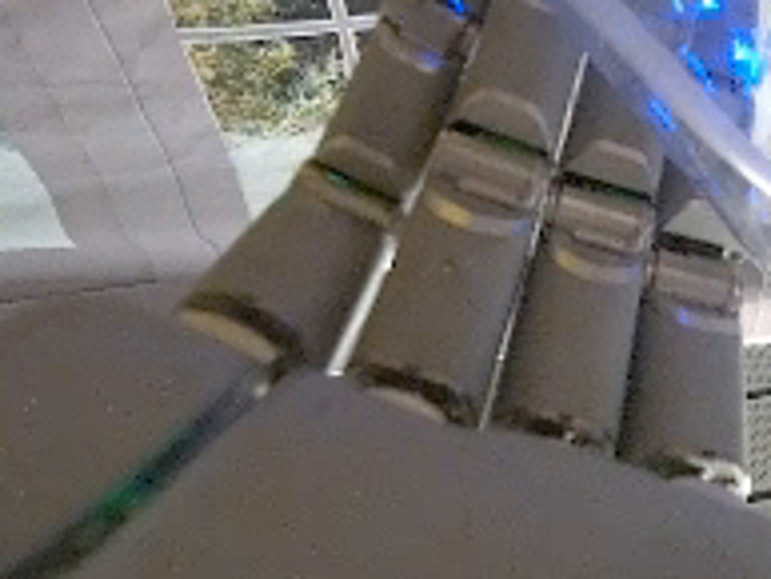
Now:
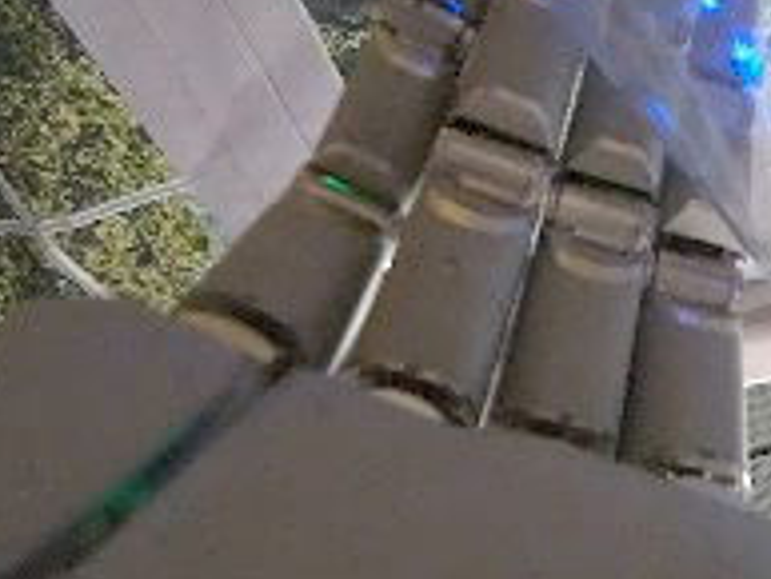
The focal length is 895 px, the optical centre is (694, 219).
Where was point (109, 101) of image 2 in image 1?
out of view
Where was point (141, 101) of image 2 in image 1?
out of view
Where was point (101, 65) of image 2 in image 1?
out of view
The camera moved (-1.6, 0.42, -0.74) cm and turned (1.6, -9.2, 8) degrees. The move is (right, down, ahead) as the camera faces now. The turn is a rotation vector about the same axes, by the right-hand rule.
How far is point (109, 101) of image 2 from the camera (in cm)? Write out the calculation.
Match in image 1: out of view, so can't triangulate
Depth ≈ 66.4 cm
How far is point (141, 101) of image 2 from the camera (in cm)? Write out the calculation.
Match in image 1: out of view, so can't triangulate
Depth ≈ 66.9 cm
